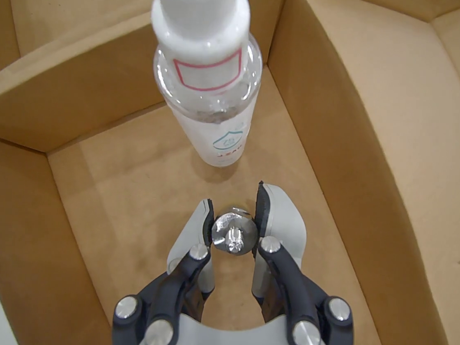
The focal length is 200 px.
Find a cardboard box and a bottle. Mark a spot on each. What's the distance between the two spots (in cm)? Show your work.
Cardboard box: pixel (380, 136), depth ≈ 10.1 cm
Bottle: pixel (207, 59), depth ≈ 5.1 cm
Gap in the image plane ≈ 8.4 cm
Depth gap = 10.1 − 5.1 = 5.0 cm
Total distance = √(gap in the image plane² + depth gap²) = √(8.4² + 5.0²) = 9.8 cm
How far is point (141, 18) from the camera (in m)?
0.10
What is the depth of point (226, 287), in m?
0.16
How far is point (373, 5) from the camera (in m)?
0.13
